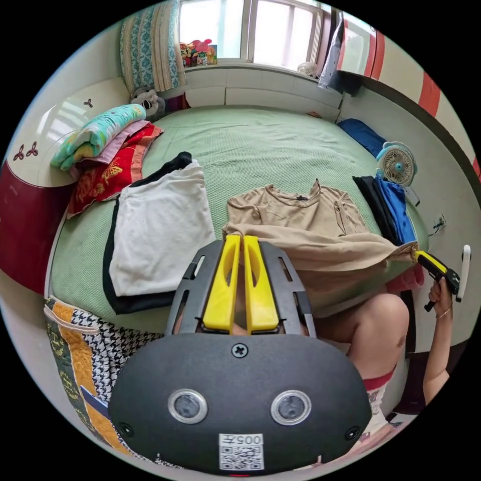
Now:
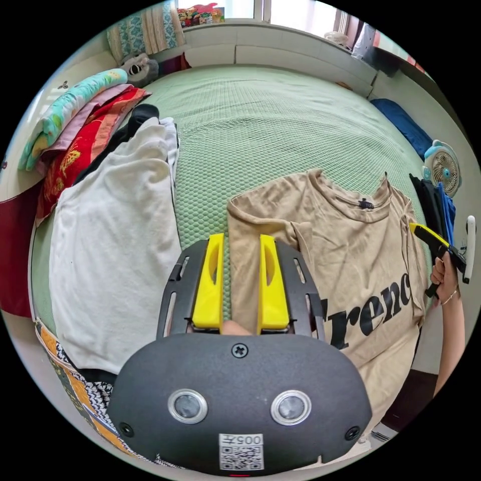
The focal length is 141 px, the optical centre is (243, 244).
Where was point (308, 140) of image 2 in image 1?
[268, 170]
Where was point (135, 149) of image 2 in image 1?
[190, 175]
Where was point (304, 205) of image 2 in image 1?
[262, 200]
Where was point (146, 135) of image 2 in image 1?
[196, 169]
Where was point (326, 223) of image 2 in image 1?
[275, 208]
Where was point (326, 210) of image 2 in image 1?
[275, 202]
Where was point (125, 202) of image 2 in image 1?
[185, 194]
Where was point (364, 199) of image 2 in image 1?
[300, 196]
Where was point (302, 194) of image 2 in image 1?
[261, 196]
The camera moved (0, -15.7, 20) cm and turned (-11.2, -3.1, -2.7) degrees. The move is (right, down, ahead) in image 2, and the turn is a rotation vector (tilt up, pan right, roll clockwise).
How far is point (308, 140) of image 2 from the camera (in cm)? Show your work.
Match in image 1: (268, 170)
Lens distortion: too large to triangulate
Depth by eye ≈ 23.6 cm
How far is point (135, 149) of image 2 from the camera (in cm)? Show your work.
Match in image 1: (190, 175)
Lens distortion: too large to triangulate
Depth by eye ≈ 10.5 cm
